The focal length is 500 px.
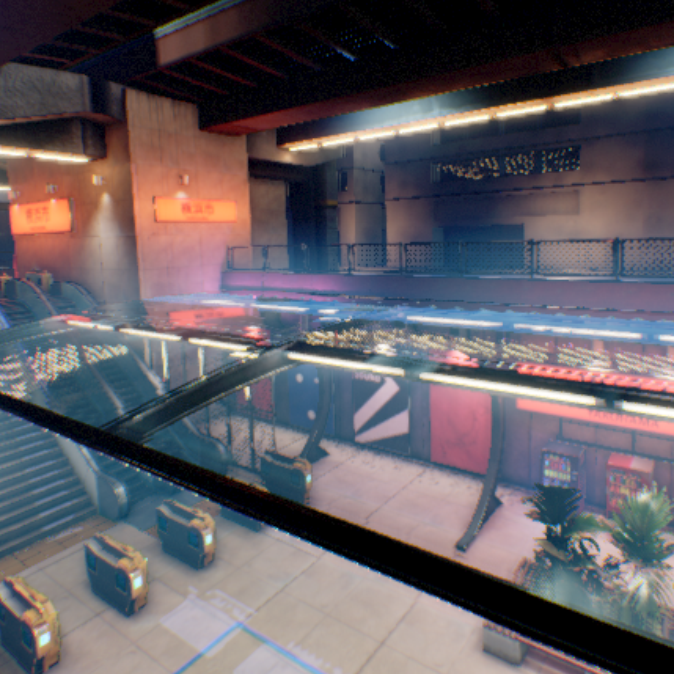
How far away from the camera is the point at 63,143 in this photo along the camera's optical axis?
20.4 metres

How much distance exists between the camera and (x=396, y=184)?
41.2 metres

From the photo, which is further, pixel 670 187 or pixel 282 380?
pixel 670 187

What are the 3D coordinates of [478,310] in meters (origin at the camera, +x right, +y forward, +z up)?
(3.70, 12.89, 0.75)

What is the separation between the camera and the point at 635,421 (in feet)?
47.4

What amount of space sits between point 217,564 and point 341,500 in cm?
451

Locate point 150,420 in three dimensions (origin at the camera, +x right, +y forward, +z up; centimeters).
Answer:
(-223, 630, -96)

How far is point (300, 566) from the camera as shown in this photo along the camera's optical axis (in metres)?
14.1

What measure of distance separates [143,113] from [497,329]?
60.8 ft

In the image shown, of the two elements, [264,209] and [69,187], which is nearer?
[69,187]

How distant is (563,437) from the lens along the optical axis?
52.6ft

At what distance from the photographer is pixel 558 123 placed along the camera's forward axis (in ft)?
110

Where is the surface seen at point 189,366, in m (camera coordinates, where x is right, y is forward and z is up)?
(-6.89, 24.32, -1.26)

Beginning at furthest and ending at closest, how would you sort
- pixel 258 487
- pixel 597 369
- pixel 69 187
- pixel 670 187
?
pixel 670 187 > pixel 69 187 > pixel 597 369 > pixel 258 487

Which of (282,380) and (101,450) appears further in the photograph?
(282,380)

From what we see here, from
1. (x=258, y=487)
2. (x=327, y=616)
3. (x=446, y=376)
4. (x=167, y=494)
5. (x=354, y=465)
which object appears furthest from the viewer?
(x=354, y=465)

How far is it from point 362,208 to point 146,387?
93.8 ft

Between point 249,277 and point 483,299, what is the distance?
1164 centimetres

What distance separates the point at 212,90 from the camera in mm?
21070

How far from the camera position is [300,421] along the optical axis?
2321cm

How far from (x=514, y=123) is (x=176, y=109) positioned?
81.8 ft

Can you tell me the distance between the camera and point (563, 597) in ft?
9.54

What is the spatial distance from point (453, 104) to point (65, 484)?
20733mm
